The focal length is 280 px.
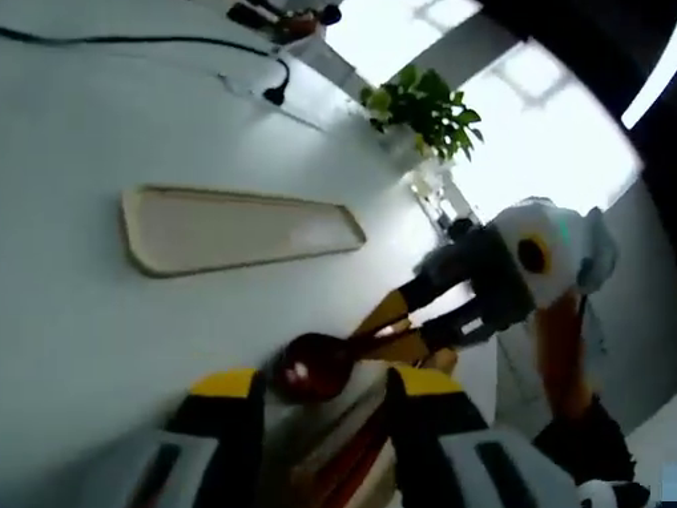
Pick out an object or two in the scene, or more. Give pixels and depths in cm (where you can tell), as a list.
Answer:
- white table [15,265]
- empty lid [234,228]: 17.0 cm
- case [341,484]: 10.6 cm
- spoon [318,365]: 14.3 cm

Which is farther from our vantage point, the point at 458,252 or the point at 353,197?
the point at 353,197

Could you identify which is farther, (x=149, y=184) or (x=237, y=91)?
(x=237, y=91)

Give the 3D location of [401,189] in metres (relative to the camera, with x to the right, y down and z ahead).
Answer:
(0.161, -0.165, 0.690)

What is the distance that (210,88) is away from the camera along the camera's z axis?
0.823 ft

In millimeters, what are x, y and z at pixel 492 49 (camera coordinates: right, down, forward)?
(1581, -2025, 1897)

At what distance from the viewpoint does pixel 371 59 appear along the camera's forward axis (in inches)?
104.53

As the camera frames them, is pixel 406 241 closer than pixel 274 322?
No

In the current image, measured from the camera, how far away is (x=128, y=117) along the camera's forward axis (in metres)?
0.14

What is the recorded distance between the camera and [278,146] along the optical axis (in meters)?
0.29

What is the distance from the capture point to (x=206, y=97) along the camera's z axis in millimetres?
234

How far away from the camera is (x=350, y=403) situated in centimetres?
15.7

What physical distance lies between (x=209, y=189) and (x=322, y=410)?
15.3 centimetres

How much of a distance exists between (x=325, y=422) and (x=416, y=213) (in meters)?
0.60

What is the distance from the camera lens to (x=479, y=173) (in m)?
2.21

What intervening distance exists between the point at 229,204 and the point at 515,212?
0.19 metres

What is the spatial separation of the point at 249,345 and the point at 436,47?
125.92 inches

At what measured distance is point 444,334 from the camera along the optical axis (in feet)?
0.59
